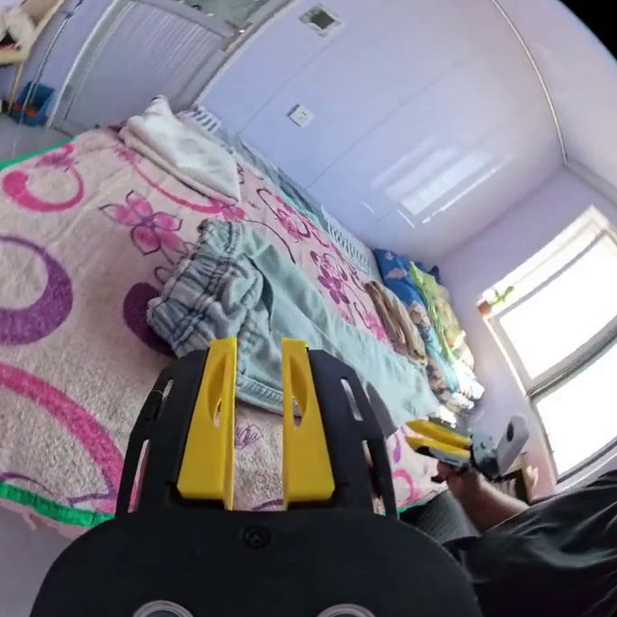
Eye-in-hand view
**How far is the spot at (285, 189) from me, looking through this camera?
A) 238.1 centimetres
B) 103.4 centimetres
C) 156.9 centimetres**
C) 156.9 centimetres

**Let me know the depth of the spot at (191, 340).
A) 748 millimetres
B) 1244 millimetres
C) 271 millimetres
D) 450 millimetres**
C) 271 millimetres

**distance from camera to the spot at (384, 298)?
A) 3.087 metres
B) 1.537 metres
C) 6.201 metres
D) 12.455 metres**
B) 1.537 metres

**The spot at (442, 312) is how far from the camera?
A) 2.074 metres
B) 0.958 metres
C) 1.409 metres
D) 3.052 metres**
A) 2.074 metres

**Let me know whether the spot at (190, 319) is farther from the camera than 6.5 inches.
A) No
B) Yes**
B) Yes

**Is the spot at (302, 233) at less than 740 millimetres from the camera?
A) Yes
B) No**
B) No

